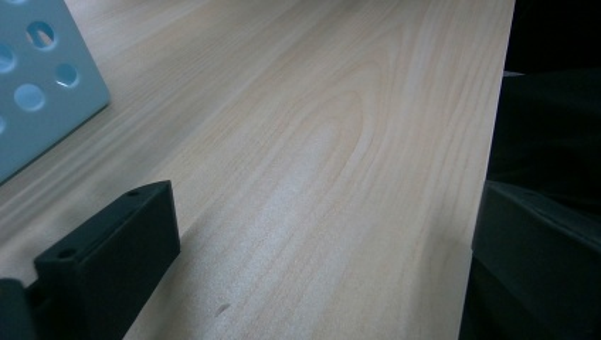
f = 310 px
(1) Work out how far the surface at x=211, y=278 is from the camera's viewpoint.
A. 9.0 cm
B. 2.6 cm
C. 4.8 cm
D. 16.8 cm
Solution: A. 9.0 cm
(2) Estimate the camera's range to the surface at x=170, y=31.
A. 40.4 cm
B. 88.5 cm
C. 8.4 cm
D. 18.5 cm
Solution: D. 18.5 cm
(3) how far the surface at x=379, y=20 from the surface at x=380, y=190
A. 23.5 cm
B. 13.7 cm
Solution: B. 13.7 cm
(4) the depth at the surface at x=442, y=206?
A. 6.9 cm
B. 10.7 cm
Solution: B. 10.7 cm
